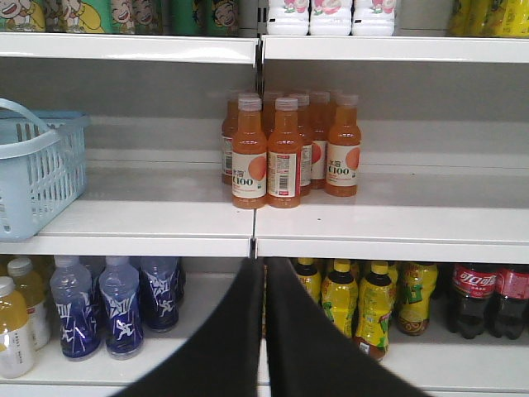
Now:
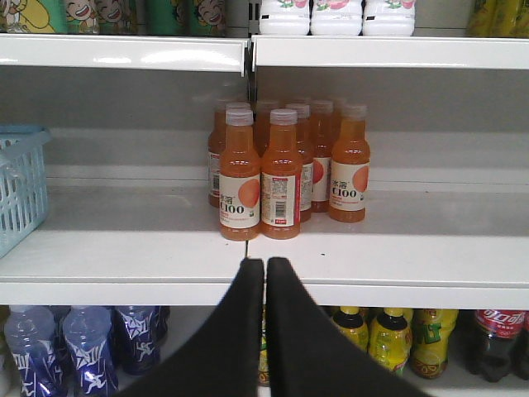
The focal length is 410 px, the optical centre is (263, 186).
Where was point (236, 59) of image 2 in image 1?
[248, 54]
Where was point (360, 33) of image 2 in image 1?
[350, 33]
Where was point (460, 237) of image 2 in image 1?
[437, 208]
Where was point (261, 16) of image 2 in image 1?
[269, 20]
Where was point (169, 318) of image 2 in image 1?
[185, 284]
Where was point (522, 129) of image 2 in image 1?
[498, 118]
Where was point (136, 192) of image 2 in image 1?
[158, 172]
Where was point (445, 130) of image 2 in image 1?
[430, 119]
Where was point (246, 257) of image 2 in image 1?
[255, 220]
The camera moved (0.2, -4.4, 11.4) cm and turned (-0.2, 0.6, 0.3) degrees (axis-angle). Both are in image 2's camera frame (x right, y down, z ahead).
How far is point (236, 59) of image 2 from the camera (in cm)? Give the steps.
In image 1: (248, 54)
Lens distortion: small
Without the rotation = (248, 54) rotated by (0.2, -0.6, -0.3) degrees = (243, 52)
Shift in x = 243 − 236 = 7 px, too small to triangulate
Depth by eye ≈ 42.8 cm
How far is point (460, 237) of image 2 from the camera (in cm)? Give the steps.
In image 1: (437, 208)
Lens distortion: small
Without the rotation = (437, 208) rotated by (0.2, -0.6, -0.3) degrees = (432, 206)
Shift in y = 206 − 237 = -31 px
Pixels from centre = 206 − 186 = 20 px
Depth = (focal length × move down − pixels from centre × move ahead) ÷ shift = (410 × (-4.4) − 20 × 11.4) ÷ (-31) = (-1804 − 228) ÷ (-31) = -2032 ÷ (-31) = 65.5 cm
